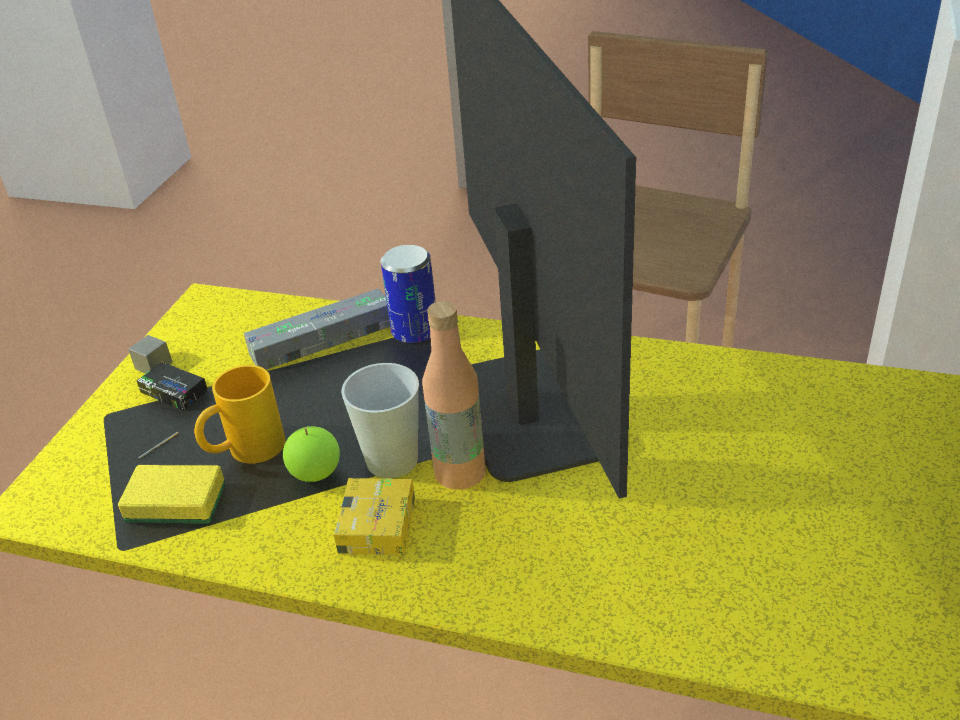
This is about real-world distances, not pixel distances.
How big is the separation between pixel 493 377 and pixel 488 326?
127mm

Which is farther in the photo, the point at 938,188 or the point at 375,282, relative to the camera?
the point at 375,282

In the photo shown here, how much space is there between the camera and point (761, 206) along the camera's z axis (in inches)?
133.98

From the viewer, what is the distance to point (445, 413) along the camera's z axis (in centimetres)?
110.5

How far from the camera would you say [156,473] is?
3.892 feet

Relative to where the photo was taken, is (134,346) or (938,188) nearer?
(134,346)

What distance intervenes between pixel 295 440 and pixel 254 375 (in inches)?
4.36

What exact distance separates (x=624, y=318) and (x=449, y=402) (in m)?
0.30

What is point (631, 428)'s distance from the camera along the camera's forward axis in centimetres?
123.6

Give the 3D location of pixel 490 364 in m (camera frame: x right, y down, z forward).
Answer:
(0.014, 0.006, 1.336)

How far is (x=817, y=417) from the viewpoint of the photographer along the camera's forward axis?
48.39 inches

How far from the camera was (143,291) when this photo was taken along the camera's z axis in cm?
324.9

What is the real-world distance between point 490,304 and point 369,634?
120.9cm

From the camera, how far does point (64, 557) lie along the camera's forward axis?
3.777ft

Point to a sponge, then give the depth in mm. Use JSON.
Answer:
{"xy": [172, 494], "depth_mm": 1157}

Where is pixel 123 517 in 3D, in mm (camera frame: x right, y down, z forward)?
(-404, 178, 1163)

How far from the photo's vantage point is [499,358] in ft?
4.41

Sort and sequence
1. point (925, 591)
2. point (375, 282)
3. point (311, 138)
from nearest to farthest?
1. point (925, 591)
2. point (375, 282)
3. point (311, 138)
